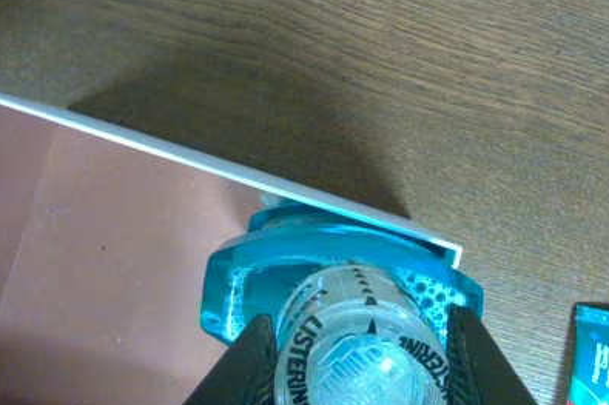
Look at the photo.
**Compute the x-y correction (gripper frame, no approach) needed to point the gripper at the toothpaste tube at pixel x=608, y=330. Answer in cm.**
14.0 centimetres right / 11.8 centimetres down

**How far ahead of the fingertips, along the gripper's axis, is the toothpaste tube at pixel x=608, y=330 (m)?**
0.128 metres

